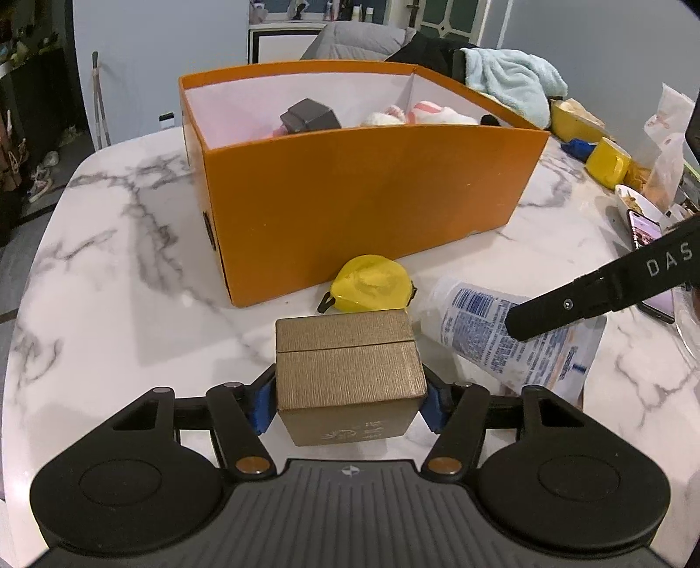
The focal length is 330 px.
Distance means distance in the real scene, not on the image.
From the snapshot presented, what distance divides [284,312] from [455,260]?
145mm

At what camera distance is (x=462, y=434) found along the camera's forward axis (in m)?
0.071

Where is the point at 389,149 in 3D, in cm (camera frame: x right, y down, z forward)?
(2.1, -7.8, 16.4)

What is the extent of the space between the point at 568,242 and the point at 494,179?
15.6 centimetres

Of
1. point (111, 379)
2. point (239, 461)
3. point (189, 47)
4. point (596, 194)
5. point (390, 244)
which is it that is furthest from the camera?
point (189, 47)

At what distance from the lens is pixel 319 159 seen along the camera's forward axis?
0.149 meters

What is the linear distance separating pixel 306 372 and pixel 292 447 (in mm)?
66

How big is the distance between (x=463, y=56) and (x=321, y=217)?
664mm

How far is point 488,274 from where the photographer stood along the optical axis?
0.255 m

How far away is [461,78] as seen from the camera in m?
0.578

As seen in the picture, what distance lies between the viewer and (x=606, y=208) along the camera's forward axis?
40.4 cm

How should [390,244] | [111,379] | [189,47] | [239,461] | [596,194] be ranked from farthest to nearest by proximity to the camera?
[189,47] → [596,194] → [390,244] → [111,379] → [239,461]

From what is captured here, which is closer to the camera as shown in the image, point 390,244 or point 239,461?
point 239,461

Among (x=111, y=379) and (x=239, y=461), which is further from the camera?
(x=111, y=379)

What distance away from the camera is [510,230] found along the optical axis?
302 millimetres

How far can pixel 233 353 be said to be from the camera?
0.184 meters

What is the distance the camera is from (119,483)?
0.144ft

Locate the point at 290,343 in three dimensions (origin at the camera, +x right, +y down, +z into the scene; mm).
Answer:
(-23, 19, 124)

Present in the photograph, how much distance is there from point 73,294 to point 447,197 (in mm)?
298

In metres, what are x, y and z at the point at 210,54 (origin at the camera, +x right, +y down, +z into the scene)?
(-0.661, -1.124, 1.127)

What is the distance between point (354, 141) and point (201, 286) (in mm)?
142

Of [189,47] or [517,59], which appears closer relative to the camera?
[517,59]

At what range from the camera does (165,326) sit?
187 mm
